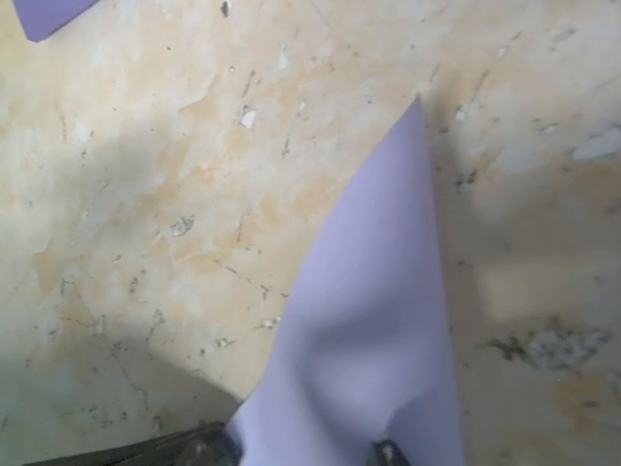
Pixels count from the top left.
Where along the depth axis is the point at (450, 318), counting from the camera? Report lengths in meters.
0.119 meters
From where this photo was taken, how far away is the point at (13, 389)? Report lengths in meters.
0.257 meters
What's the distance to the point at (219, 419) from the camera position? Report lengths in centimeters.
16.3 centimeters
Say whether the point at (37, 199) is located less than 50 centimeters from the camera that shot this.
yes
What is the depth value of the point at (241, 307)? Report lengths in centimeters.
15.8 centimeters
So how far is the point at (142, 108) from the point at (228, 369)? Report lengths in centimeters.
12.2 centimeters
